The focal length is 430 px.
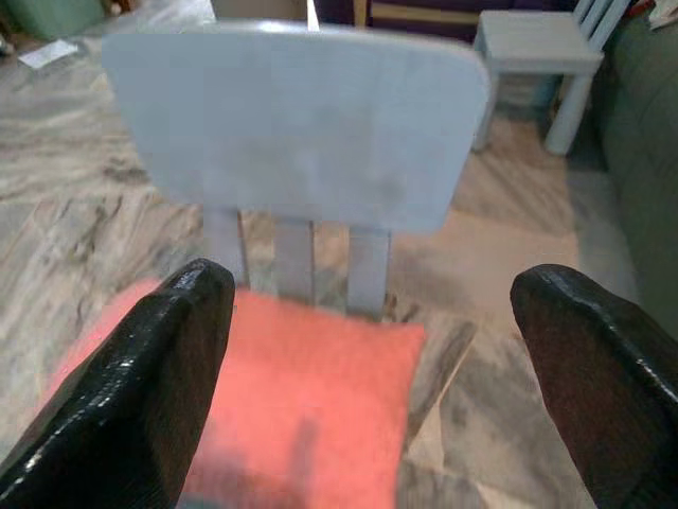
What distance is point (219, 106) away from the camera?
0.394 meters

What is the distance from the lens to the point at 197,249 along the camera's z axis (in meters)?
1.055

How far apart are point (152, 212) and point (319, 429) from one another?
92.0cm

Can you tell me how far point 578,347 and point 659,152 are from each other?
3.155ft

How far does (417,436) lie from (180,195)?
0.599 m

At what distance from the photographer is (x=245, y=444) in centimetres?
40.3

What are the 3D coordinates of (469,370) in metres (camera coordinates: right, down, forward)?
(0.256, 0.236, 0.860)

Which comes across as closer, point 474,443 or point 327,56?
point 327,56

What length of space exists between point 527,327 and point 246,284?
0.489 metres

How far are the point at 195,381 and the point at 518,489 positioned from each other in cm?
82.1

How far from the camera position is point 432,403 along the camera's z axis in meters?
0.824

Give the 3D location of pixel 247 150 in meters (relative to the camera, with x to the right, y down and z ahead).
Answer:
(-0.091, -0.099, 0.418)

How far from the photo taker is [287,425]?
1.339 ft

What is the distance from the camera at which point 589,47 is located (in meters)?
1.062

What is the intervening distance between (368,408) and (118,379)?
15.22 inches

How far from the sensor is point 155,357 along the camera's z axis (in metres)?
0.064

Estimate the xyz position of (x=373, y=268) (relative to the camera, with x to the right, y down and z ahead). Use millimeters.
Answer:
(36, 19, 489)

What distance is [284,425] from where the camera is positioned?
1.339ft

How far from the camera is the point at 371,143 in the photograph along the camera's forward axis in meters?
0.384

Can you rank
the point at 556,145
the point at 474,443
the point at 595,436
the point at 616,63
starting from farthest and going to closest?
1. the point at 556,145
2. the point at 616,63
3. the point at 474,443
4. the point at 595,436

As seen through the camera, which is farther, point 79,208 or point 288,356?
point 79,208

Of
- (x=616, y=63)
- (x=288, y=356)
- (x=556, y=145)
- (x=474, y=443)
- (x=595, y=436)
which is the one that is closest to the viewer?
(x=595, y=436)

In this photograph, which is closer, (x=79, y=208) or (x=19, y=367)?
(x=19, y=367)
